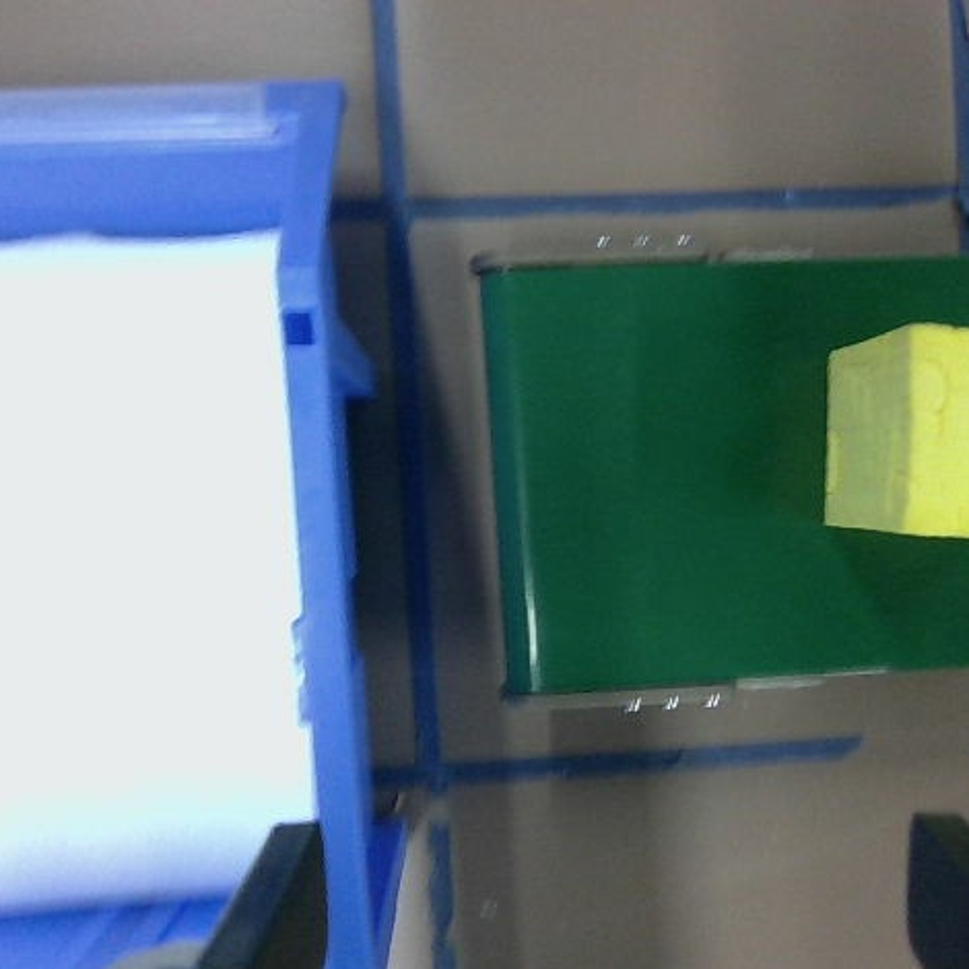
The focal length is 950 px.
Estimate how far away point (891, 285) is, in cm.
33.2
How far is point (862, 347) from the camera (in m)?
0.312
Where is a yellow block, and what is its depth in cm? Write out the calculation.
Location: (957, 427)
Edges: (957, 534), (964, 328)
Apparent size = sqrt((964 - 957)^2 + (534 - 328)^2) = 206 px
Actual size ≈ 6.2 cm
Depth = focal length * actual size / apparent size = 950 * 6.2 / 206 = 28.6 cm
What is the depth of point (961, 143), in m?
0.403
